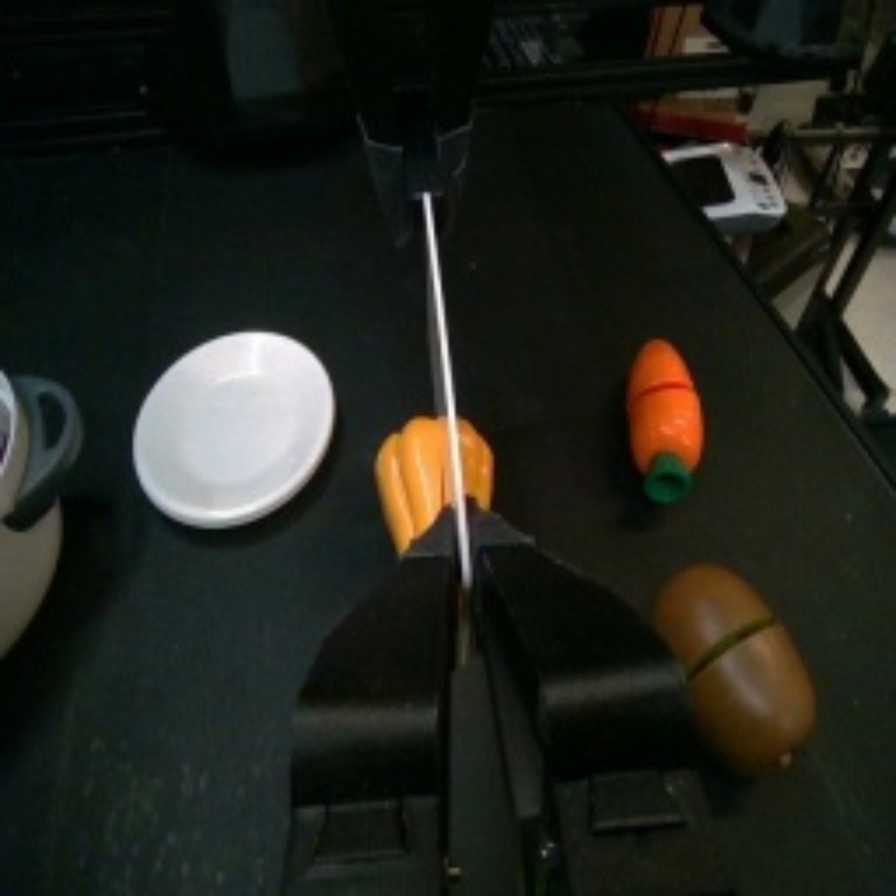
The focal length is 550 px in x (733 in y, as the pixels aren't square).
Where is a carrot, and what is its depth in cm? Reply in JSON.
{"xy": [666, 411], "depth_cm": 28.8}
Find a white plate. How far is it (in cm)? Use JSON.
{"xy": [239, 421], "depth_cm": 31.1}
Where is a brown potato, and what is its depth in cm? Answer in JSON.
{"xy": [736, 656], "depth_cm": 21.0}
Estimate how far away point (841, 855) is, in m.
0.218
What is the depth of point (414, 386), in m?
0.336
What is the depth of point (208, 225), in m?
0.411
